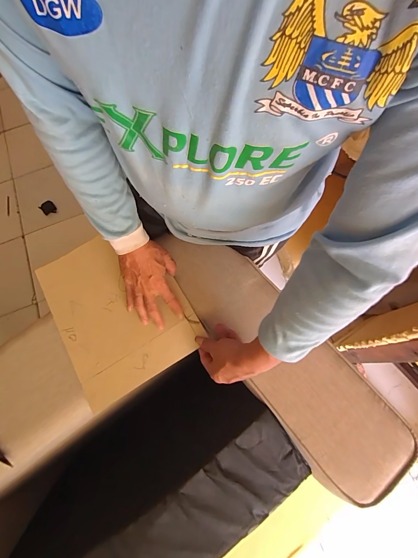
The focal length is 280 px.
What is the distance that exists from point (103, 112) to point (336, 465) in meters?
0.61

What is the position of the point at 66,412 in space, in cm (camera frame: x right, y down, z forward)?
(-26.8, 24.5, 53.9)

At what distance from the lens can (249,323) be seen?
577 millimetres

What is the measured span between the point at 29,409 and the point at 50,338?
12.8 centimetres

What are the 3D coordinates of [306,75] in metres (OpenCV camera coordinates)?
(0.055, -0.116, 0.155)

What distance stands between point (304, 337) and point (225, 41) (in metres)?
0.33

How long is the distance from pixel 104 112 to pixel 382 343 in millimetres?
886

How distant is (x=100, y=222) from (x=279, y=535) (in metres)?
1.13

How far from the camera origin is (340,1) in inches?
4.91

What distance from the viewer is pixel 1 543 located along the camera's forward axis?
59.8cm

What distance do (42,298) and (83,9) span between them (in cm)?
137.7

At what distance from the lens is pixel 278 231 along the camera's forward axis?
0.50 metres

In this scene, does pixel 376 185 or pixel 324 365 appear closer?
pixel 376 185

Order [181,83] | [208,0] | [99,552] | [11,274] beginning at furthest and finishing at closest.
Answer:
[11,274]
[99,552]
[181,83]
[208,0]

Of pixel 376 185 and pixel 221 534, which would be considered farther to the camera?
pixel 221 534

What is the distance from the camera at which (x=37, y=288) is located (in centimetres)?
133.3

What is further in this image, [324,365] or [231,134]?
[324,365]

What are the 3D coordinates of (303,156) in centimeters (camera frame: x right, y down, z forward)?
(8.0, -10.6, 24.0)

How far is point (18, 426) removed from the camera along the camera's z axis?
52.6cm

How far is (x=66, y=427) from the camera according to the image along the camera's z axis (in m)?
0.54

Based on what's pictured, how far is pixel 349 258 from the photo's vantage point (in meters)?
0.29

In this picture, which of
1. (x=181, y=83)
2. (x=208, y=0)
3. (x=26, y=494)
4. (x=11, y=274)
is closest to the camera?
(x=208, y=0)

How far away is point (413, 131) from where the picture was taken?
0.17 m
